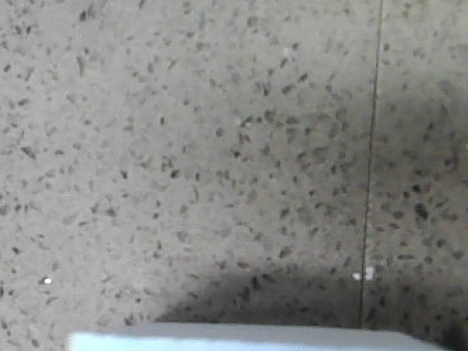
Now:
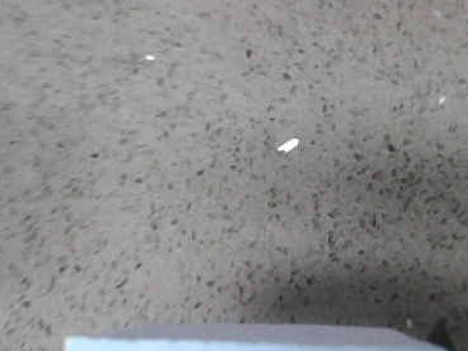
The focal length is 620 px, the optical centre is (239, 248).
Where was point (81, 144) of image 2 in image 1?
out of view
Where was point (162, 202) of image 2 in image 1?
out of view
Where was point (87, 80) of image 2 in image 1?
out of view
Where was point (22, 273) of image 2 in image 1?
out of view
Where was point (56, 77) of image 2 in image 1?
out of view
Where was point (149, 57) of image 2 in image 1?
out of view
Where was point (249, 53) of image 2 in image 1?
out of view
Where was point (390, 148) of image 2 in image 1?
out of view
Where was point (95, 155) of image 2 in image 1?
out of view
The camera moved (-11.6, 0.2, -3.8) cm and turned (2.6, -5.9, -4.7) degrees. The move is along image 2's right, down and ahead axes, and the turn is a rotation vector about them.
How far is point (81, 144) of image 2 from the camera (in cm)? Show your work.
Match in image 1: out of view, so can't triangulate
Estimated depth ≈ 22.5 cm
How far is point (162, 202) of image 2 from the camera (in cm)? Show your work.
Match in image 1: out of view, so can't triangulate
Estimated depth ≈ 21.7 cm
